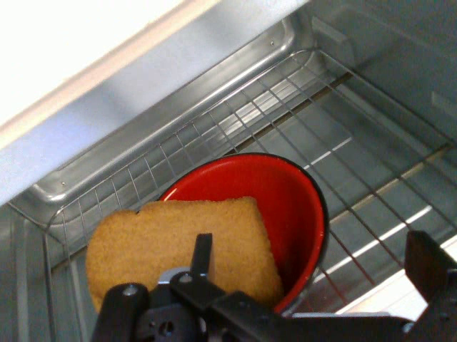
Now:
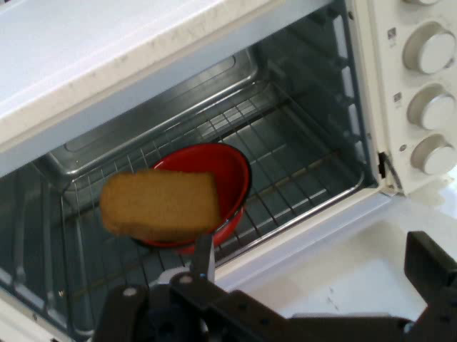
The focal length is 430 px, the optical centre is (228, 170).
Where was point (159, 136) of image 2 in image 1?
[168, 140]
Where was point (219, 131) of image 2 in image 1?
[250, 126]
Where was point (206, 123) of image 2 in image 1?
[230, 117]
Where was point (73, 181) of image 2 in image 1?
[59, 211]
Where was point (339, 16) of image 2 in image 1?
out of view
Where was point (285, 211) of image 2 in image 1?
[370, 245]
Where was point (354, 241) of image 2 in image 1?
out of view
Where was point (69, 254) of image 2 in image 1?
[58, 323]
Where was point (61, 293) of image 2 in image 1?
out of view
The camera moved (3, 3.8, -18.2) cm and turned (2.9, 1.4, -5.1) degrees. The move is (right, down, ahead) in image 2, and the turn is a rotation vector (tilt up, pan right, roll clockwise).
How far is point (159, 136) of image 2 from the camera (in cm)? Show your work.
In image 1: (168, 140)
Lens distortion: small
With the camera's turn undone = (168, 140) rotated by (-2.9, -1.4, 5.1) degrees = (159, 156)
Disparity in y = 156 − 136 = 20 px
Pixels from centre = 156 − 170 = -14 px
Depth = (focal length × move down − pixels from centre × move ahead) ÷ disparity = (430 × 3.8 − (-14) × (-18.2)) ÷ 20 = (1634 − 254.8) ÷ 20 = 1379.2 ÷ 20 = 69.0 cm
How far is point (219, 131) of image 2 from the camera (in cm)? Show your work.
In image 1: (250, 126)
Lens distortion: small
With the camera's turn undone = (250, 126) rotated by (-2.9, -1.4, 5.1) degrees = (242, 150)
Disparity in x = 242 − 219 = 23 px
Pixels from centre = 242 − 228 = 14 px
Depth = (focal length × move right − pixels from centre × move ahead) ÷ disparity = (430 × 3 − 14 × (-18.2)) ÷ 23 = (1290 − (-254.8)) ÷ 23 = 1544.8 ÷ 23 = 67.2 cm
